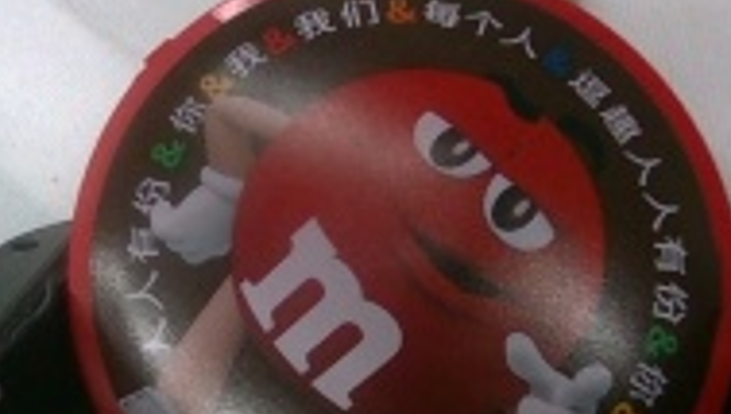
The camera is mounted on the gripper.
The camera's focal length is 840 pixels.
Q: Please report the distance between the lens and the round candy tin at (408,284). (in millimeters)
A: roughly 81 millimeters
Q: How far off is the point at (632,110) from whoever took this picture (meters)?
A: roughly 0.086 meters
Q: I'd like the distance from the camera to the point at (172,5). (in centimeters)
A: roughly 16.6 centimeters
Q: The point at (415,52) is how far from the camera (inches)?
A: roughly 3.4 inches
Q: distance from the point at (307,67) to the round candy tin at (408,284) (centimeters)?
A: roughly 2.4 centimeters
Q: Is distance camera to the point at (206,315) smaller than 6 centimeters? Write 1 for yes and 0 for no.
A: 0
